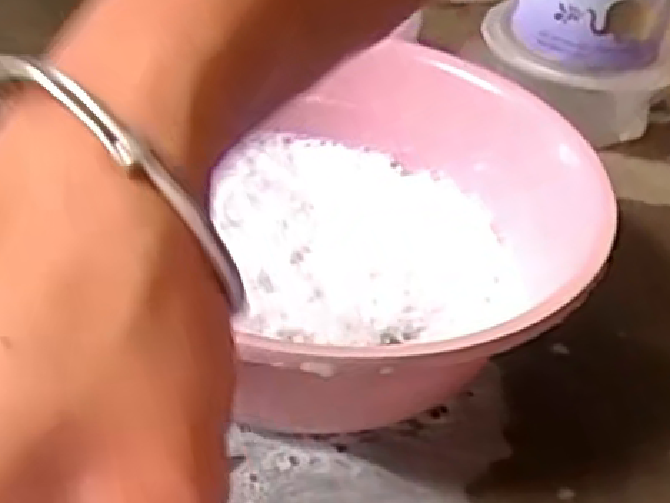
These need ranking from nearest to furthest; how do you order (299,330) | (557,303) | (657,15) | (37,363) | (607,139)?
1. (37,363)
2. (557,303)
3. (299,330)
4. (657,15)
5. (607,139)

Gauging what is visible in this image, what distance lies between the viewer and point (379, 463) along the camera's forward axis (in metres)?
0.580

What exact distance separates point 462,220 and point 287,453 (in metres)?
0.222

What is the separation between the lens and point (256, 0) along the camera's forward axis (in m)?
0.195

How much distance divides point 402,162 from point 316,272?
0.156 metres

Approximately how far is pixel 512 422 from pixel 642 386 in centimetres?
10.1

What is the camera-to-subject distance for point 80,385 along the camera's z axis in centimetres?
16.1

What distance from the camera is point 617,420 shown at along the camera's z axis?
0.634 metres

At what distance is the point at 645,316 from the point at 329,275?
24.0 centimetres

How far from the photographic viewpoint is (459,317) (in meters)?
0.616

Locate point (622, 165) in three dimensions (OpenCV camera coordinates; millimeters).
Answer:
(255, -77, 895)

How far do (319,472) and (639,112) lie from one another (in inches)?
20.49

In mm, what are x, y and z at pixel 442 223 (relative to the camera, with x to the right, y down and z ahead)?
(75, -20, 702)

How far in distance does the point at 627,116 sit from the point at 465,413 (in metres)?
0.420

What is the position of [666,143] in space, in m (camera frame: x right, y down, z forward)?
(0.303, -0.099, 0.924)

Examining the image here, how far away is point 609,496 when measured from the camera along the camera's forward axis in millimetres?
579

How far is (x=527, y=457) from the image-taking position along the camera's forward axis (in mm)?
600

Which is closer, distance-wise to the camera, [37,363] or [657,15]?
[37,363]

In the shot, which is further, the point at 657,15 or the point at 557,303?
the point at 657,15

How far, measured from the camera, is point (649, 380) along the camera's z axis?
0.665 m

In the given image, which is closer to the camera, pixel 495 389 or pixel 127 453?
pixel 127 453

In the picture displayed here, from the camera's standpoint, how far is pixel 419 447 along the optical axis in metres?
0.594

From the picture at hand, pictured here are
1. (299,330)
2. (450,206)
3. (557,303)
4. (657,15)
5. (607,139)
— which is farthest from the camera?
(607,139)
